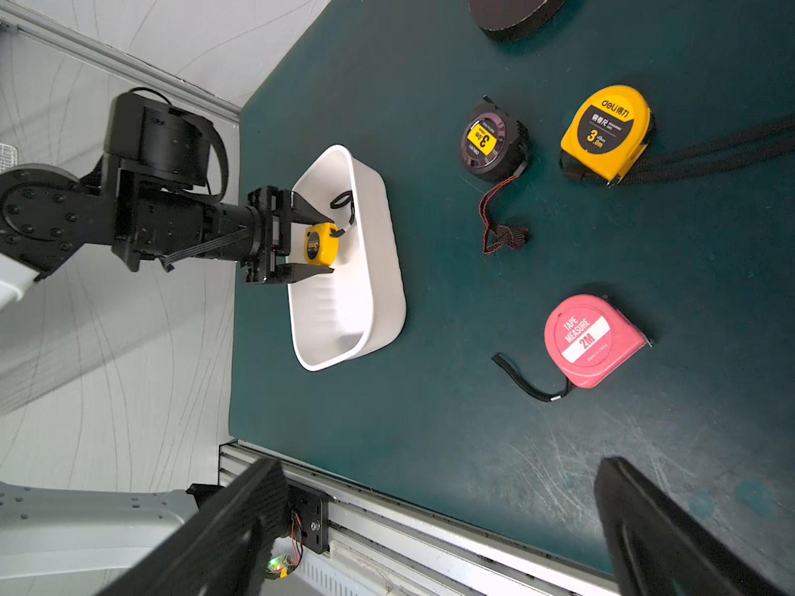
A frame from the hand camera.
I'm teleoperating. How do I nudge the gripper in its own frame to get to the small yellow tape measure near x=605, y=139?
right 129 mm, up 71 mm, forward 209 mm
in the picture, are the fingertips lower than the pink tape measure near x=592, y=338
yes
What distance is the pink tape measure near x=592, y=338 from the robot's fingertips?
190 mm
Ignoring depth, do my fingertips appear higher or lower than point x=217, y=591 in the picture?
higher
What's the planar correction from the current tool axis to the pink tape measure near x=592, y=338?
right 116 mm, down 49 mm
